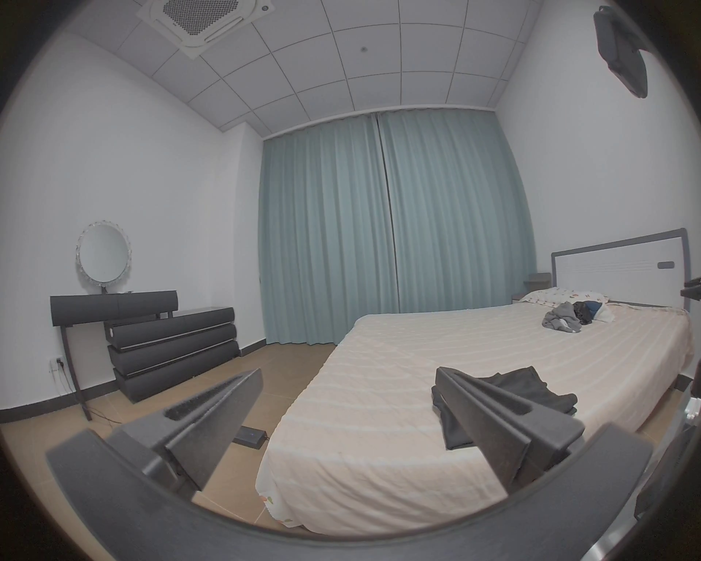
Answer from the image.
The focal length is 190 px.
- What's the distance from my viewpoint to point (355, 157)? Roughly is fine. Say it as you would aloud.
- One hundred ninety-eight centimetres
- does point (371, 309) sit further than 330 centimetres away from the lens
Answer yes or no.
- No
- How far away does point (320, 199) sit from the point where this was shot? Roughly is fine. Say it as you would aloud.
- Two hundred six centimetres
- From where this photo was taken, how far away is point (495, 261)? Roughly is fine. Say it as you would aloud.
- One hundred sixty-eight centimetres
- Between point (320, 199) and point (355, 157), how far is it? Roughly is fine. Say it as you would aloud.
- Sixty-six centimetres
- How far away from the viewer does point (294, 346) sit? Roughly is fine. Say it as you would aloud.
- Two hundred twelve centimetres
